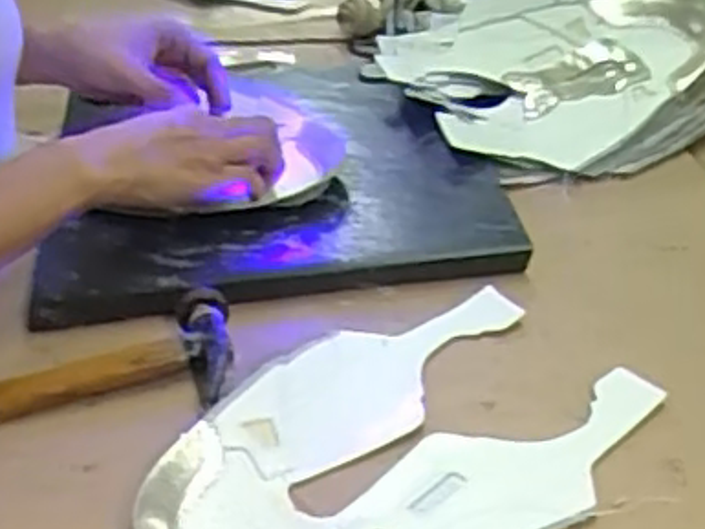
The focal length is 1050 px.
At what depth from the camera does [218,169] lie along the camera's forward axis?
0.665 metres

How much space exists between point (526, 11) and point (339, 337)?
0.371 metres

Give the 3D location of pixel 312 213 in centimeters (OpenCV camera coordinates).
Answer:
(-2.6, -3.3, 69.2)

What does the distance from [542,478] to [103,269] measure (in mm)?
296

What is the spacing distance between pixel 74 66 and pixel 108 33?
0.045m

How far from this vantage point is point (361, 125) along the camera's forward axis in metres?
0.804

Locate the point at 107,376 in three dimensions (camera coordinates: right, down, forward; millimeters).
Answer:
(-131, 60, 579)

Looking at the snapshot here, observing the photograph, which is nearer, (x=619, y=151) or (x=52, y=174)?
(x=52, y=174)

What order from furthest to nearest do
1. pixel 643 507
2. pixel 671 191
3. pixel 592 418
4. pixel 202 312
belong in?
pixel 671 191
pixel 202 312
pixel 592 418
pixel 643 507

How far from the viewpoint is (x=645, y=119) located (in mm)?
768

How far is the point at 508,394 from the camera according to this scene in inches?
22.39

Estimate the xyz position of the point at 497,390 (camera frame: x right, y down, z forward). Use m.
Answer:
(0.079, 0.069, 0.571)

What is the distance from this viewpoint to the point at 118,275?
64.5cm

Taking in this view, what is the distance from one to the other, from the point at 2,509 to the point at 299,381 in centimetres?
16.1

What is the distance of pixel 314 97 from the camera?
2.749ft

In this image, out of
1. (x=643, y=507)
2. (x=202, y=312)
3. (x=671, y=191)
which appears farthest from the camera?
(x=671, y=191)

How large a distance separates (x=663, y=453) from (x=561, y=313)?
12.5 cm

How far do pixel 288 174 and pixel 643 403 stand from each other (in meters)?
0.285

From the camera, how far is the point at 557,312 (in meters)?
0.632

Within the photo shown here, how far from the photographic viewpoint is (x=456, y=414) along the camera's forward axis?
0.559 meters

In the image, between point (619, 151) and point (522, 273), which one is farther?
point (619, 151)

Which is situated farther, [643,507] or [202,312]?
[202,312]

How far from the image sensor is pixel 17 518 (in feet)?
1.666
